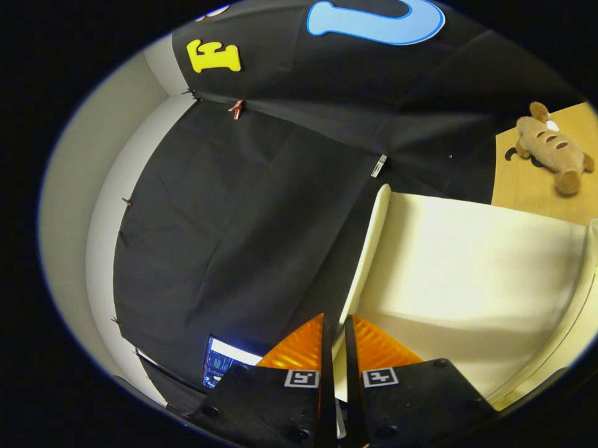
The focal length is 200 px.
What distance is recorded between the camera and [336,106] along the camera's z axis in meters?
0.634

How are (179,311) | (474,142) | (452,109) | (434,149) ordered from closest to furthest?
(452,109)
(474,142)
(434,149)
(179,311)

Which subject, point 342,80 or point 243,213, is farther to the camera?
point 243,213

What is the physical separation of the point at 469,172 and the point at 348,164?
18.89 inches

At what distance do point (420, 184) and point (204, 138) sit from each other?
1.009 metres

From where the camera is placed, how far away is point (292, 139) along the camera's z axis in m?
0.785

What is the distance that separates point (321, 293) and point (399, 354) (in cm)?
64.6

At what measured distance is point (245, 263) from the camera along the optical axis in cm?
73.2

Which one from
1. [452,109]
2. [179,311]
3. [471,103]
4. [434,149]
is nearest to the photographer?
[471,103]

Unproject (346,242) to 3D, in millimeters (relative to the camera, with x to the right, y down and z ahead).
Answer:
(165, 76, 696)

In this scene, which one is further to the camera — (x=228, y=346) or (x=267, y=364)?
(x=228, y=346)

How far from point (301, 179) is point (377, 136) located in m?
0.349

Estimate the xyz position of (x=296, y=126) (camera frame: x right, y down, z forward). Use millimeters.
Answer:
(-32, -486, 795)

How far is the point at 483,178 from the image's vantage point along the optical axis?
51.4 centimetres

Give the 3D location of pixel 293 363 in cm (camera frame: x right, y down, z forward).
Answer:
(-0.7, 7.5, 7.6)

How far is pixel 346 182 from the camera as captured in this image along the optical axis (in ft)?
2.394

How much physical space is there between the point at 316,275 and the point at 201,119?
1.058 metres

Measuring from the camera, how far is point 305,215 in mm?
730

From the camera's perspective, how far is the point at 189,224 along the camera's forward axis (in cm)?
78.2

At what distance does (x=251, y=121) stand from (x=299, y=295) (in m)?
0.875

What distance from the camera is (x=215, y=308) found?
0.720m

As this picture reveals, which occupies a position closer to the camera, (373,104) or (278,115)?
(373,104)

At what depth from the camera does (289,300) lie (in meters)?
0.695
